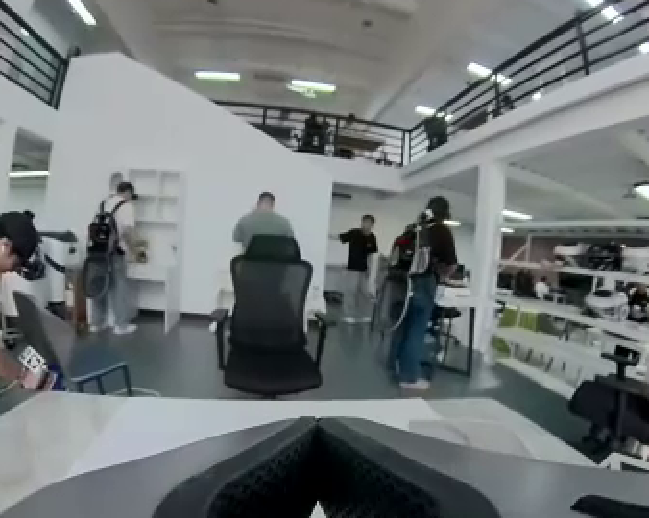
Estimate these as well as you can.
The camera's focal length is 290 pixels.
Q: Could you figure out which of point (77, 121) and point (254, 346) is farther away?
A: point (77, 121)
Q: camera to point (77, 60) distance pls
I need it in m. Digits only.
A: 2.83
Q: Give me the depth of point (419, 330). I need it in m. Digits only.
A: 2.33
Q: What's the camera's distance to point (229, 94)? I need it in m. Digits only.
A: 7.32
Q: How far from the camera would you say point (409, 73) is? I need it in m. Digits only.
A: 5.22
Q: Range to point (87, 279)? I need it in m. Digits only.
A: 2.58
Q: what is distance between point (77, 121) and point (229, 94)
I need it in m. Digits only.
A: 5.25
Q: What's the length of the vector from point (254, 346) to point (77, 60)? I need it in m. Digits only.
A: 4.62
